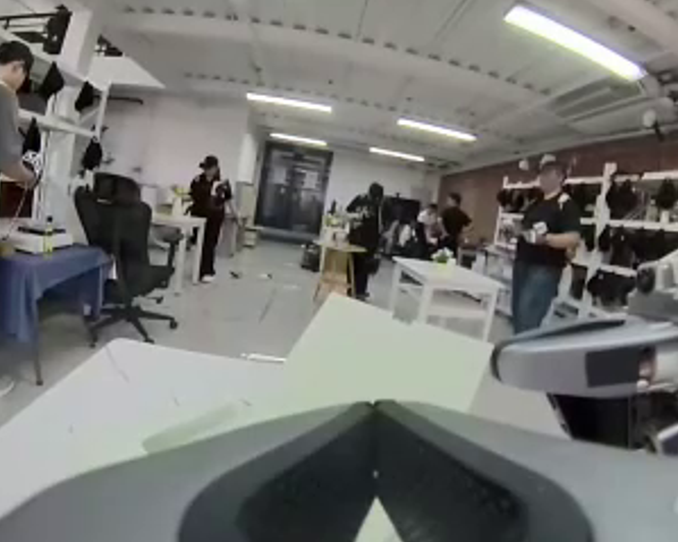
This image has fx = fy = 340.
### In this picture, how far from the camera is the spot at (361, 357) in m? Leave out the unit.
0.56

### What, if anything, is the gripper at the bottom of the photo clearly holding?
Nothing can clearly be seen held in the gripper.

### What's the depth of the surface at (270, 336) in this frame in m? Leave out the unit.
2.82

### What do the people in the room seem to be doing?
They seem to be standing and working with things at separate tables and shelves in a workshop-like room.

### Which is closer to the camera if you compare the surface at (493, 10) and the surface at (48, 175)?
surface at (493, 10)

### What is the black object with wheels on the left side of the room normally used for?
It is an office chair, normally used for sitting at a desk or table.

